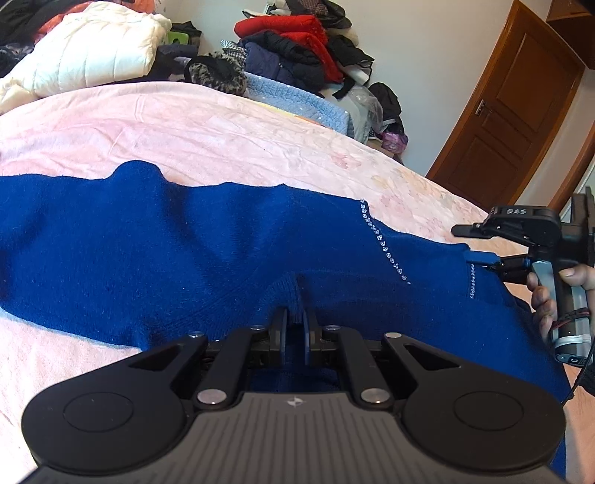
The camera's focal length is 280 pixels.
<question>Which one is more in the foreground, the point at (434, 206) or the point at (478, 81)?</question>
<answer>The point at (434, 206).</answer>
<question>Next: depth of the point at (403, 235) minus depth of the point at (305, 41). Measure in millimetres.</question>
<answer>Approximately -938 mm.</answer>
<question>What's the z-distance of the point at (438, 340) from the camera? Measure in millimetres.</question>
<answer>Approximately 188 mm.</answer>
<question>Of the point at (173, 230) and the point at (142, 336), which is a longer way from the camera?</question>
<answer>The point at (173, 230).</answer>
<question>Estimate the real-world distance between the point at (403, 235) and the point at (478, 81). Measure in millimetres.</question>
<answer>Approximately 2338 mm.</answer>
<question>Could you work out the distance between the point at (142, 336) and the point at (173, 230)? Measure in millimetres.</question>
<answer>Approximately 80 mm.</answer>
